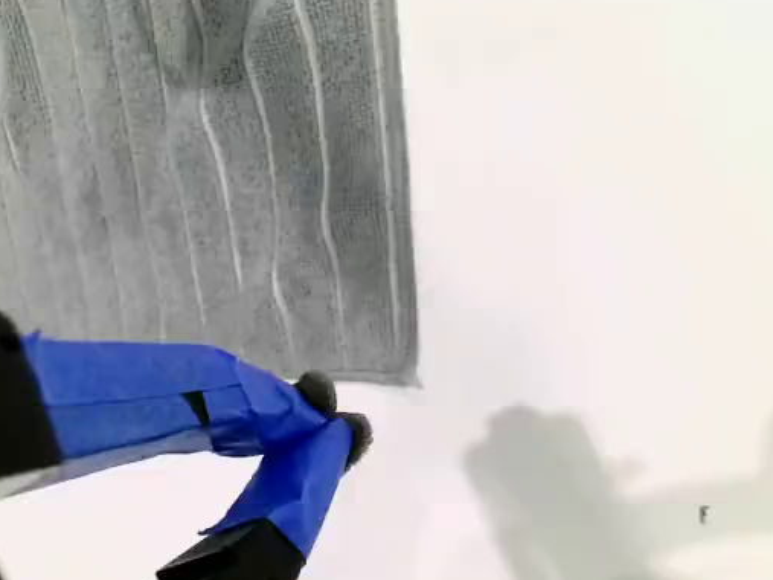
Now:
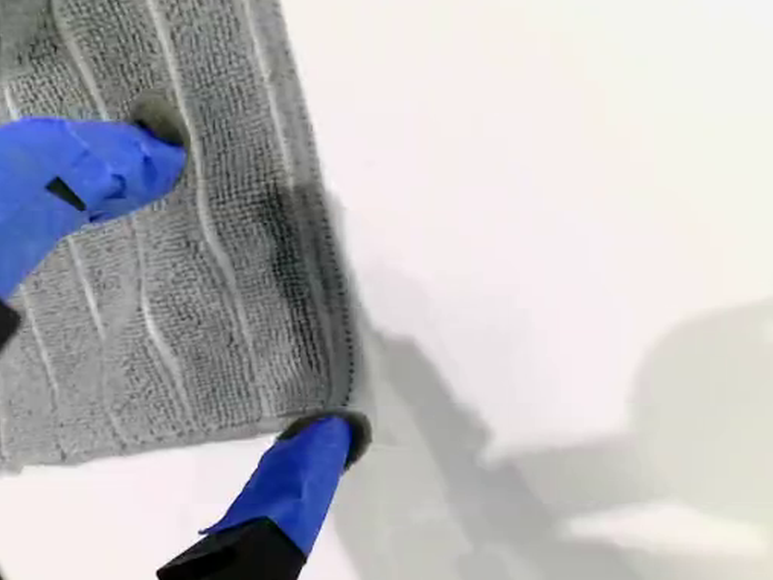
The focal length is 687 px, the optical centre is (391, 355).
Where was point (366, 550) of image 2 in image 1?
[399, 478]
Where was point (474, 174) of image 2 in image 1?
[517, 227]
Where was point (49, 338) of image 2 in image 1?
[203, 283]
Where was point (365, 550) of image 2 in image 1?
[398, 477]
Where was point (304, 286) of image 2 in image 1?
[385, 283]
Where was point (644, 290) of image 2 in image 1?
[620, 331]
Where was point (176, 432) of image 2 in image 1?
[282, 368]
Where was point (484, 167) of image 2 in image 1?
[524, 223]
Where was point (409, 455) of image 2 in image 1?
[440, 416]
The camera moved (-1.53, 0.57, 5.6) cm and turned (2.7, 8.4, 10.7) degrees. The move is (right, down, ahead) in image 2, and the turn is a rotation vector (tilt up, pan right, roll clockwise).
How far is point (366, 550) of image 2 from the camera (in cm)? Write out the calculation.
Same point in image 1: (399, 478)
Lens distortion: small
Without the rotation = (399, 478) rotated by (-2.7, -8.4, -10.7) degrees = (324, 518)
Disparity in x = 324 - 366 = -42 px
Pixels from centre = 324 - 391 = -67 px
Depth = (focal length × move right - pixels from centre × move ahead) / disparity = (687 × (-1.53) - (-67) × 5.6) / (-42) = (-1051.11 - (-375.2)) / (-42) = -675.91 / (-42) = 16.1 cm
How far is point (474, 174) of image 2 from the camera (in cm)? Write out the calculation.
Same point in image 1: (517, 227)
Lens distortion: small
Without the rotation = (517, 227) rotated by (-2.7, -8.4, -10.7) degrees = (393, 250)
Disparity in x = 393 - 474 = -81 px
Pixels from centre = 393 - 391 = 2 px
Depth = (focal length × move right - pixels from centre × move ahead) / disparity = (687 × (-1.53) - 2 × 5.6) / (-81) = (-1051.11 - 11.2) / (-81) = -1062.31 / (-81) = 13.1 cm
